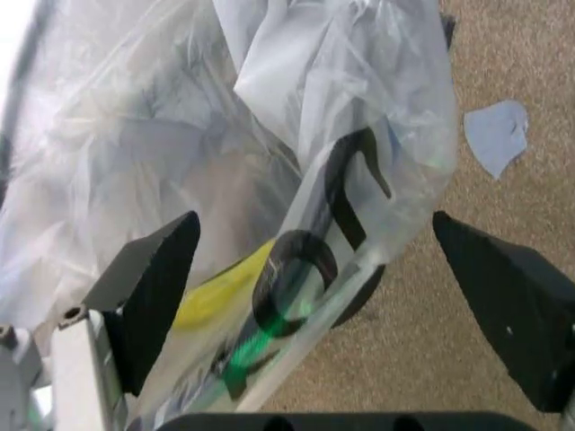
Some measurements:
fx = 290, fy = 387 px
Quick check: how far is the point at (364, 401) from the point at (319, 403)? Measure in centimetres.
5
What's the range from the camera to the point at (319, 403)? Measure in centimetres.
33
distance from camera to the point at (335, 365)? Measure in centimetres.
32
